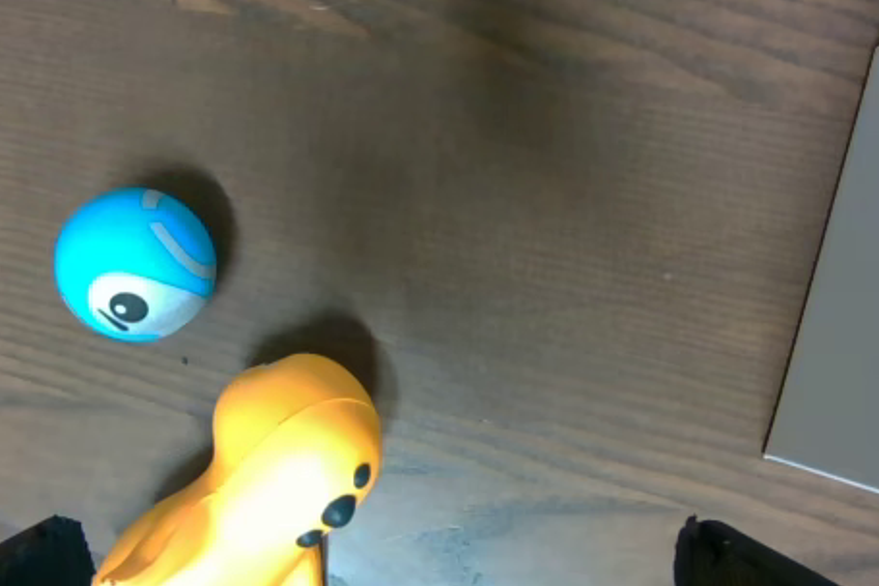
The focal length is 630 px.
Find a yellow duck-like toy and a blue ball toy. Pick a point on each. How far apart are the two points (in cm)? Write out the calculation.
Yellow duck-like toy: at (223, 546), depth ≈ 21.0 cm
Blue ball toy: at (132, 252), depth ≈ 21.9 cm
Difference across the image ≈ 10.5 cm
Depth difference = 21.9 − 21.0 = 0.9 cm
Total distance = √(difference across the image² + depth difference²) = √(10.5² + 0.9²) = 10.5 cm
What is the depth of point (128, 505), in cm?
27.6
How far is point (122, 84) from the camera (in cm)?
27.8
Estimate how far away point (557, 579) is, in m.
0.273
